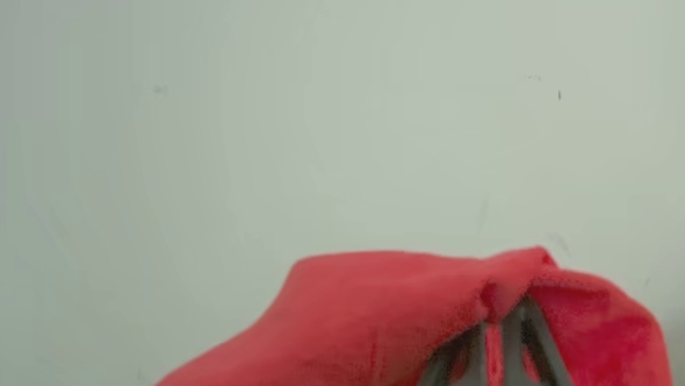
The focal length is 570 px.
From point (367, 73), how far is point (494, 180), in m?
approximately 0.170m
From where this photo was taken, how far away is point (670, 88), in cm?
approximately 60.8cm
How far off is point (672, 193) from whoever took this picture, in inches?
approximately 25.8in
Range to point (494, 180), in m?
approximately 0.572m
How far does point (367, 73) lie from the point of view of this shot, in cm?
approximately 50.7cm
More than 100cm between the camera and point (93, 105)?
no
